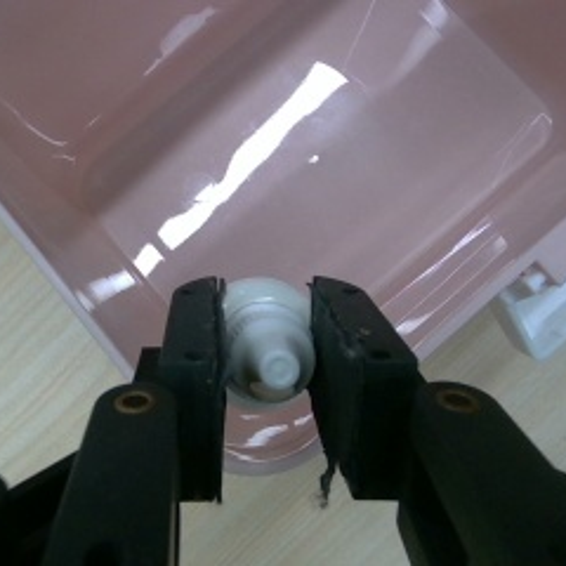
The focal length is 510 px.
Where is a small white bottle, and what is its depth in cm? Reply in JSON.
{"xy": [265, 343], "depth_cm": 9.0}
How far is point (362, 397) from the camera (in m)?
0.07
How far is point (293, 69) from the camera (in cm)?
25.9
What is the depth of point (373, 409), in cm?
7.0
